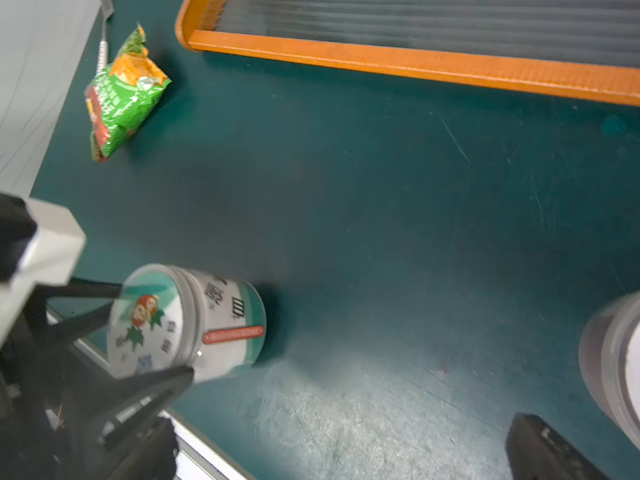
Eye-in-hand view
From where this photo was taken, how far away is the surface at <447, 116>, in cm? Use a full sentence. The camera is separated from the surface at <447, 116> by 29.6 cm.
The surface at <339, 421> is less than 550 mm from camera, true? yes
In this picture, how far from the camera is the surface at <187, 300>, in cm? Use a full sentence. The surface at <187, 300> sits 24.4 cm from the camera.
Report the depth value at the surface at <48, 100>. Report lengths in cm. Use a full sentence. From the lens, the surface at <48, 100> is about 61.7 cm away.
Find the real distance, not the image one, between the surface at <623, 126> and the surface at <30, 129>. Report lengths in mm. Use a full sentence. The estimated distance from the surface at <30, 129> to the surface at <623, 126> is 791 mm.
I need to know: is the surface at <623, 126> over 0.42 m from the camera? no
